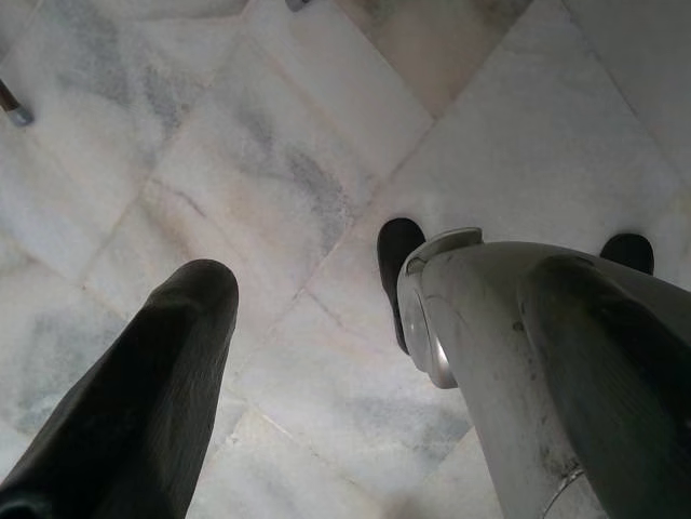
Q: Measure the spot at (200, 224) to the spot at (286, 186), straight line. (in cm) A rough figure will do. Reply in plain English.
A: Going straight from the spot at (200, 224) to the spot at (286, 186) covers 13 cm.
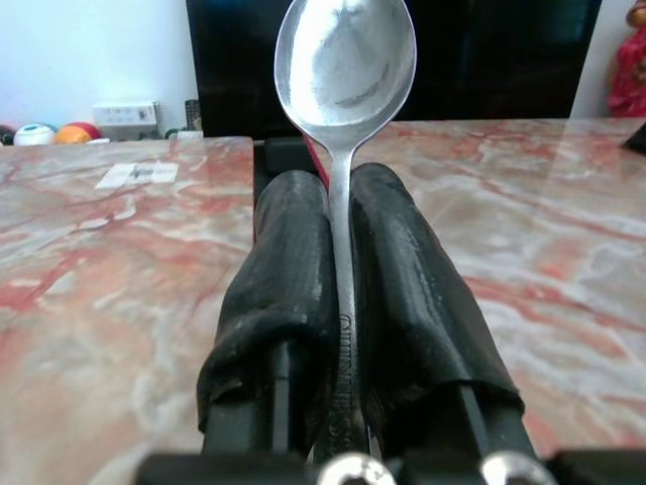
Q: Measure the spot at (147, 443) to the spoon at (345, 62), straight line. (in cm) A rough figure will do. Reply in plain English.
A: Going straight from the spot at (147, 443) to the spoon at (345, 62) covers 17 cm.
